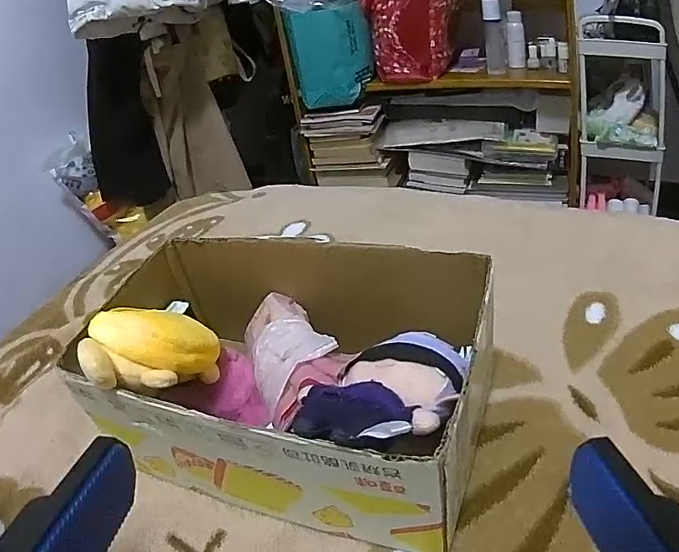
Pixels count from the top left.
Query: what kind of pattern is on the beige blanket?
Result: brown floral or leaf-like shapes
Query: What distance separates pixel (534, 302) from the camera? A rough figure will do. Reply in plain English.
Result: Estimated at 42 cm.
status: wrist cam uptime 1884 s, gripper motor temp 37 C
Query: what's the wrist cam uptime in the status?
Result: 1884 s
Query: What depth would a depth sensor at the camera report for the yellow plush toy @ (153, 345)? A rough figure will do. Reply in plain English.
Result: Somewhere near 27 cm.
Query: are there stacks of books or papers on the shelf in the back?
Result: Yes, there are stacks of them on the lower shelf.
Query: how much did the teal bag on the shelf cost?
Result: can't tell from a photo
